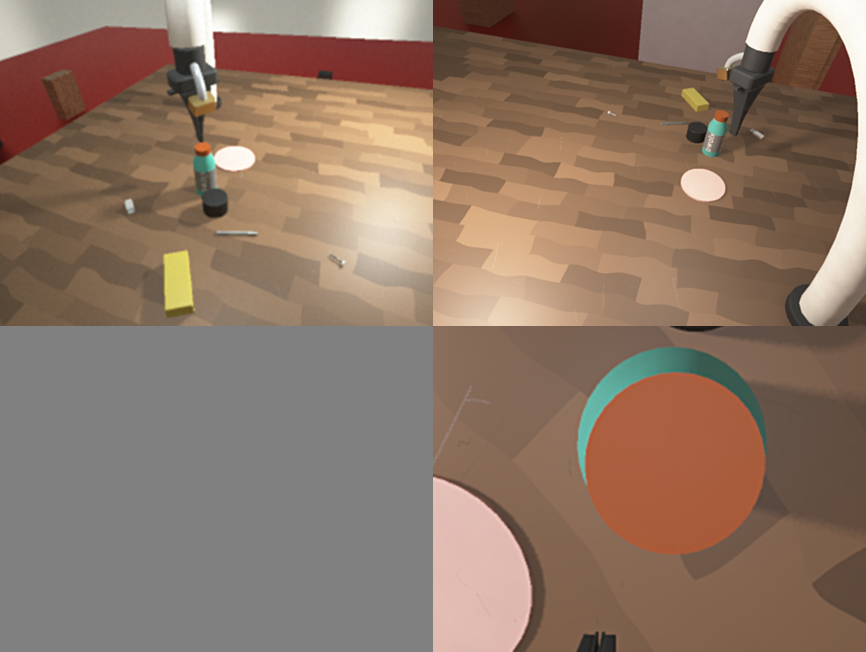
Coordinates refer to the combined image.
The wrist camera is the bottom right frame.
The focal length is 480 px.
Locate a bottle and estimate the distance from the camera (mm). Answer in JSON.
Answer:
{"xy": [673, 450], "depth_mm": 80}

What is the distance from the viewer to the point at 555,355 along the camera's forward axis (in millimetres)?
187

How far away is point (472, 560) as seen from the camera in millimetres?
197

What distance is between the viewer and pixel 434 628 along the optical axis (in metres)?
0.203

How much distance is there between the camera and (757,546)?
0.196m

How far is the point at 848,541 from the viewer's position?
0.195 m

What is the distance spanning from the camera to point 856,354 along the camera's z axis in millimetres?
183

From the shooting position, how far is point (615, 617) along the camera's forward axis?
204 mm
